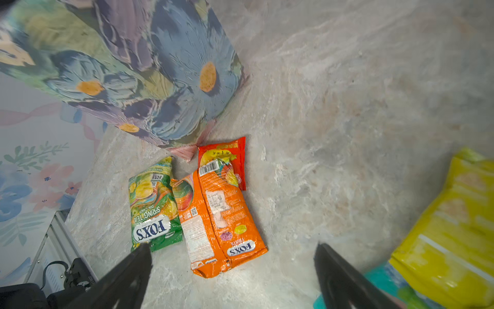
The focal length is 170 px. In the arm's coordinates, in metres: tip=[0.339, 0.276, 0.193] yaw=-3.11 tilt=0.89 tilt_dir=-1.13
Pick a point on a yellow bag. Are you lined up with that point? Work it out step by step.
Yellow bag: at (433, 255)
Where the gripper would land if lowered vertically: (287, 230)
Gap right in the picture ~ 0.129 m
Gap up in the picture ~ -0.012 m
Picture right, in the arm's axes = (cos(yaw), sin(yaw)) = (cos(-3.11), sin(-3.11)) = (-1.000, -0.032)
Picture up, in the arm's axes = (-sin(yaw), cos(yaw)) = (0.032, -1.000)
Move = gap right * picture right + gap up * picture up = 0.129 * (-1.000, -0.032) + (-0.012) * (0.032, -1.000) = (-0.129, 0.008) m
Target = tip + move = (0.339, 0.276) + (-0.129, 0.008) = (0.210, 0.284) m
Length of the move = sqrt((-0.129)**2 + 0.008**2) = 0.129 m
Lined up (within 0.02 m)? 0.129 >= 0.02, so no
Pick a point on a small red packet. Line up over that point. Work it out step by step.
Small red packet: at (227, 151)
Where the gripper would land if lowered vertically: (287, 230)
Gap right in the picture ~ -0.085 m
Gap up in the picture ~ 0.119 m
Picture right, in the arm's axes = (cos(yaw), sin(yaw)) = (cos(-3.11), sin(-3.11)) = (-1.000, -0.032)
Picture up, in the arm's axes = (-sin(yaw), cos(yaw)) = (0.032, -1.000)
Move = gap right * picture right + gap up * picture up = -0.085 * (-1.000, -0.032) + 0.119 * (0.032, -1.000) = (0.089, -0.116) m
Target = tip + move = (0.339, 0.276) + (0.089, -0.116) = (0.428, 0.160) m
Length of the move = sqrt(0.089**2 + (-0.116)**2) = 0.146 m
Lined up to begin with (within 0.02 m)? 0.146 >= 0.02, so no
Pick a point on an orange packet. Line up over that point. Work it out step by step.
Orange packet: at (223, 240)
Where the gripper would land if lowered vertically: (287, 230)
Gap right in the picture ~ -0.087 m
Gap up in the picture ~ -0.013 m
Picture right, in the arm's axes = (cos(yaw), sin(yaw)) = (cos(-3.11), sin(-3.11)) = (-1.000, -0.032)
Picture up, in the arm's axes = (-sin(yaw), cos(yaw)) = (0.032, -1.000)
Move = gap right * picture right + gap up * picture up = -0.087 * (-1.000, -0.032) + (-0.013) * (0.032, -1.000) = (0.087, 0.016) m
Target = tip + move = (0.339, 0.276) + (0.087, 0.016) = (0.426, 0.292) m
Length of the move = sqrt(0.087**2 + 0.016**2) = 0.088 m
Lined up to begin with (within 0.02 m)? 0.088 >= 0.02, so no
